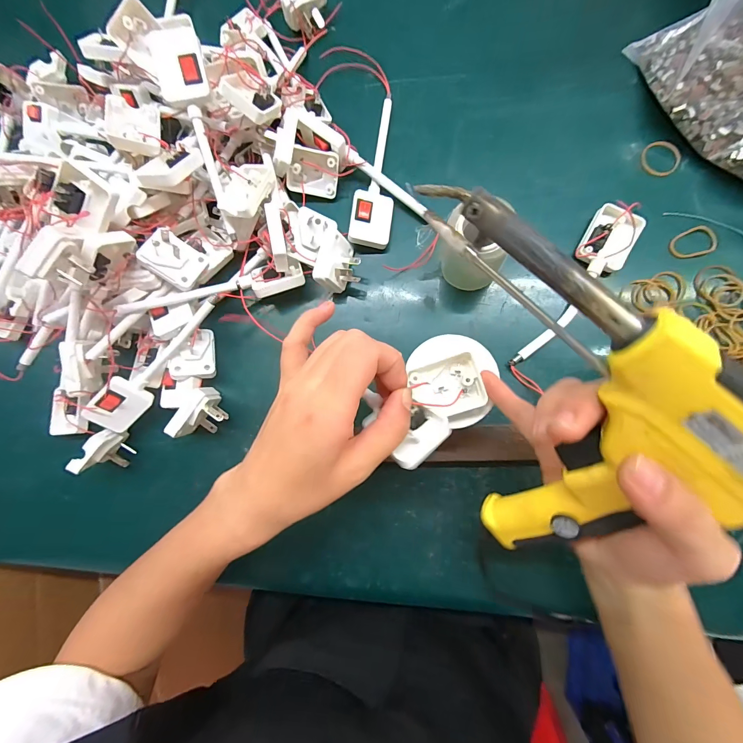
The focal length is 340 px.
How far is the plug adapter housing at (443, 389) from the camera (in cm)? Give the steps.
Endpoints: (413, 400), (481, 377)
Actual size ~ 4.9 cm
Apparent size = sqrt((481 - 413)**2 + (400 - 377)**2) = 72 px
Distance from the camera = focal length * actual size / apparent size = 340 * 4.9 / 72 = 23.1 cm
